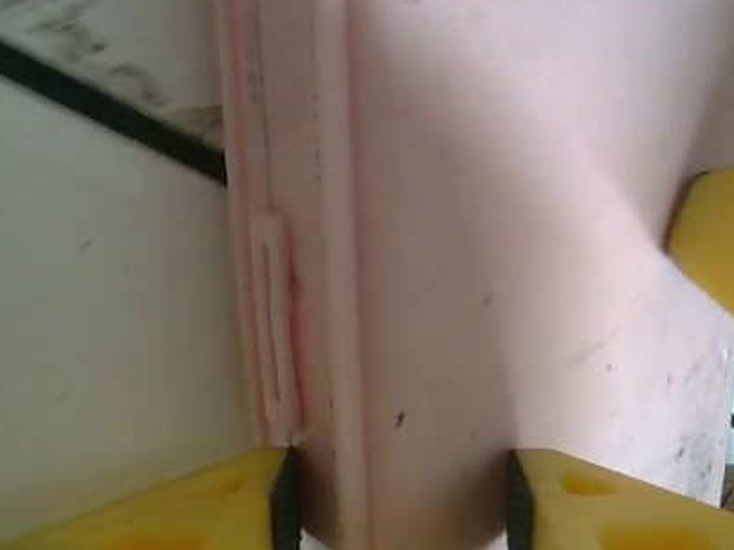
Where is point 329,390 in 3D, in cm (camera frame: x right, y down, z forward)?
(-0.4, 1.2, 7.7)

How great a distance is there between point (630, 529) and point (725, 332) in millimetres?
59

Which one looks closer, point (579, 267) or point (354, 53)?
point (354, 53)

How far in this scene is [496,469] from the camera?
0.302 ft

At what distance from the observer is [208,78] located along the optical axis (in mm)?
85

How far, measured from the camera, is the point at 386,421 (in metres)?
0.080

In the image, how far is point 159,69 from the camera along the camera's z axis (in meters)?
0.081

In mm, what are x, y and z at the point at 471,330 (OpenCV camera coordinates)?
(12, 6, 84)

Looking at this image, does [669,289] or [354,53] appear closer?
[354,53]

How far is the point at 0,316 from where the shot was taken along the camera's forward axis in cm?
7.8

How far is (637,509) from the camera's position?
74 millimetres

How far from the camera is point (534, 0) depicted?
76mm

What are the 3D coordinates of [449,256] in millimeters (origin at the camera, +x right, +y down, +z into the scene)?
(9, -2, 79)

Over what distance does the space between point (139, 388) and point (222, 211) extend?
0.95 inches

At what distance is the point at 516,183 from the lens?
8.2cm

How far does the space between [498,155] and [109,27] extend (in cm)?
4.5

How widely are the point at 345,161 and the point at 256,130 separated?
0.54 inches

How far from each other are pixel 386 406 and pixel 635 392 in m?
0.045

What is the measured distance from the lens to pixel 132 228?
0.084 metres

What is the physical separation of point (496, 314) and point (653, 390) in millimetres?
38
